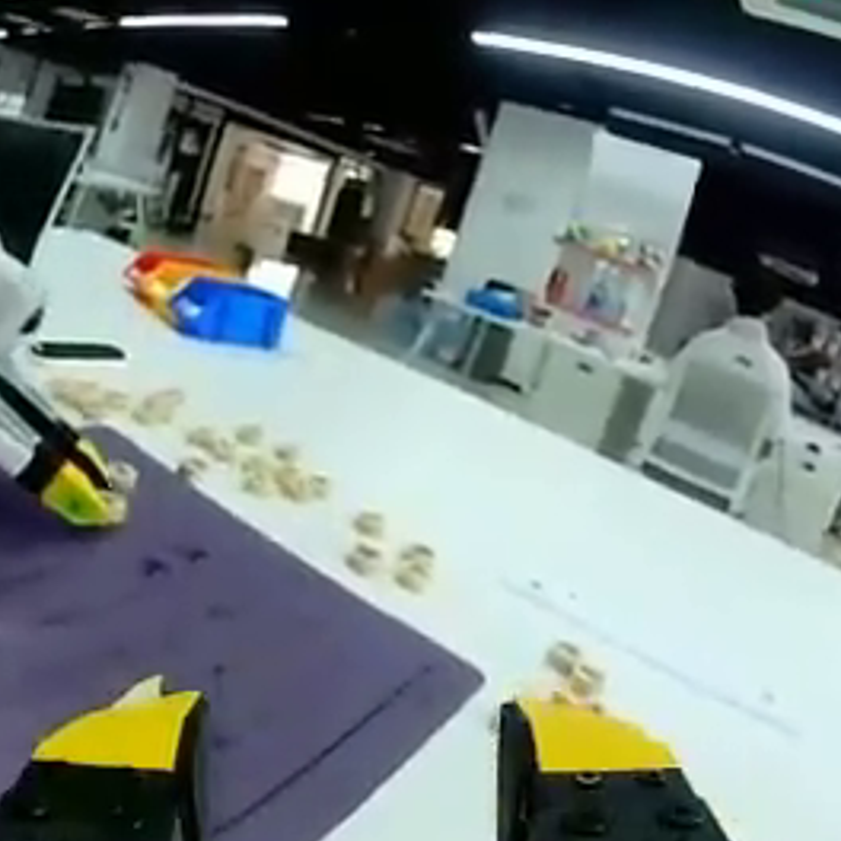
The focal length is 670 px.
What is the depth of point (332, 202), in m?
5.19
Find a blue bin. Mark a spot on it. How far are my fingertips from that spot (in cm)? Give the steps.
Where the fingertips would meet: pixel (410, 663), depth ≈ 12.8 cm
Blue bin: pixel (215, 307), depth ≈ 99.8 cm
Forward = object depth - fingertip depth = 99.8 - 12.8 = 87.0 cm
Right of the fingertips ≈ -22.3 cm
Down from the fingertips ≈ -18.0 cm
Distance = sqrt(forward^2 + right^2 + down^2) = sqrt(87.0^2 + (-22.3)^2 + (-18.0)^2) = 91.6 cm
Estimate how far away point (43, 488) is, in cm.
38.4
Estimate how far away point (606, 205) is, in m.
3.96
